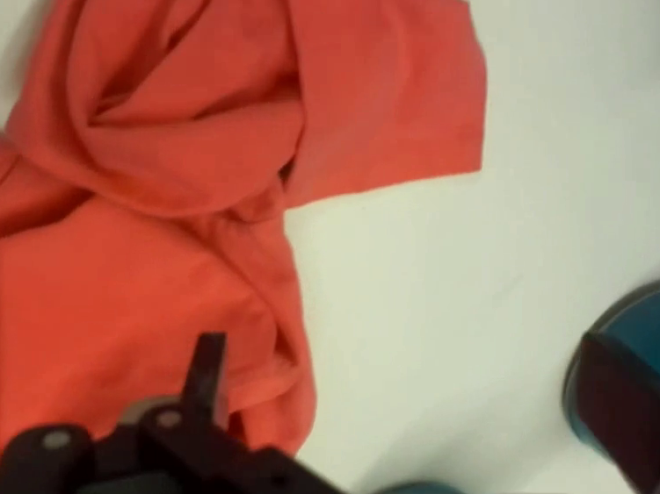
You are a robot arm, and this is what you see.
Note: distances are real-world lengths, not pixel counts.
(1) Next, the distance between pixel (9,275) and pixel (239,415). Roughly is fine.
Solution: Roughly 12 centimetres in a straight line.
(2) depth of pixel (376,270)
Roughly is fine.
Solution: Somewhere near 33 centimetres.
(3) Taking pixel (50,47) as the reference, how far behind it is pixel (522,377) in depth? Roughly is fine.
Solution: Just about 18 centimetres.
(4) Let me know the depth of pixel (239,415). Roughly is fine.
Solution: Somewhere near 30 centimetres.
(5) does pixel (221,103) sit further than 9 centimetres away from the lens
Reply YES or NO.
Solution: YES.
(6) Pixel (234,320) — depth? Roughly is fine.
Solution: I'd say 28 centimetres.
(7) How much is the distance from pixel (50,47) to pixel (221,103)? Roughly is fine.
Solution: Around 6 centimetres.
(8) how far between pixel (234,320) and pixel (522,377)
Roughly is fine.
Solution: Roughly 21 centimetres in a straight line.
